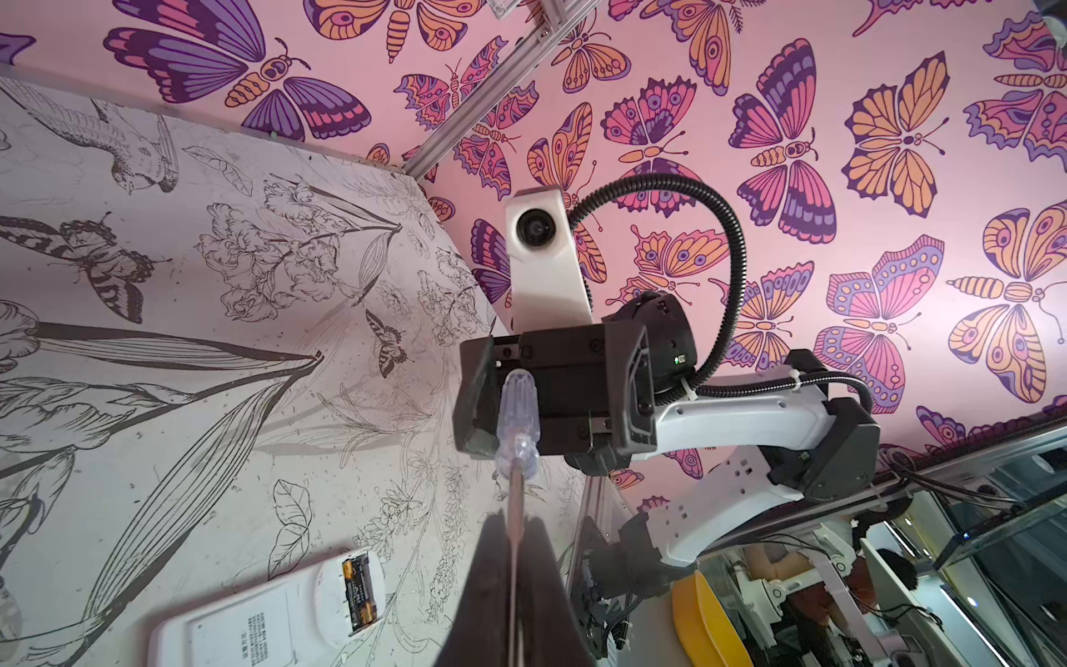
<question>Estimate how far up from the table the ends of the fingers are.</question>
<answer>The tips are 25.8cm up.</answer>
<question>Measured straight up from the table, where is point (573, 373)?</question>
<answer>It's 25.3cm up.</answer>
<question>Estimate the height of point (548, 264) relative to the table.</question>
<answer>It's 27.1cm up.</answer>
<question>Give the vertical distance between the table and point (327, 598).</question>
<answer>It's 1.8cm up.</answer>
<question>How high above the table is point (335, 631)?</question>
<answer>It's 1.7cm up.</answer>
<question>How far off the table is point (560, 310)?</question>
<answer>Its height is 26.2cm.</answer>
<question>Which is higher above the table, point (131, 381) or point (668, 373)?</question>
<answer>It's point (668, 373).</answer>
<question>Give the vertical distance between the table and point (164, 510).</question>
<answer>It's 0.0cm up.</answer>
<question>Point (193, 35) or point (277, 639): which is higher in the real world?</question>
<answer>Point (193, 35) is higher.</answer>
